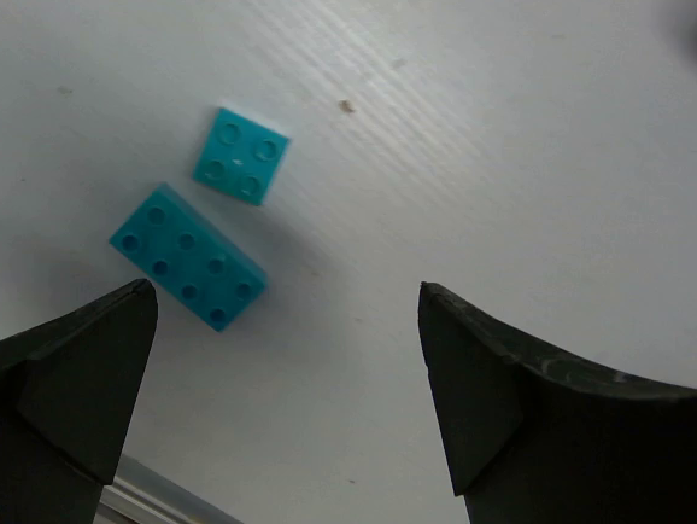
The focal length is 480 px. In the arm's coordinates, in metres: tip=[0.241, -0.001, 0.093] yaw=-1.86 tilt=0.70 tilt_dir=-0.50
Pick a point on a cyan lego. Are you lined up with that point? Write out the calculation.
Cyan lego: pixel (168, 239)
Where the gripper would land, going straight down: (262, 241)
Error right in the image ≈ -0.042 m
Error up in the image ≈ 0.006 m
Image right, in the arm's axes = (cos(yaw), sin(yaw)) = (cos(-1.86), sin(-1.86)) = (-0.285, -0.958)
Image up, in the arm's axes = (-sin(yaw), cos(yaw)) = (0.958, -0.285)
Move = error right × image right + error up × image up = -0.042 × (-0.285, -0.958) + 0.006 × (0.958, -0.285) = (0.018, 0.039) m
New position = tip + move = (0.241, -0.001) + (0.018, 0.039) = (0.259, 0.038) m
Length of the move = √(0.018² + 0.039²) = 0.043 m
Lined up (within 0.02 m)? 0.043 ≥ 0.02, so no
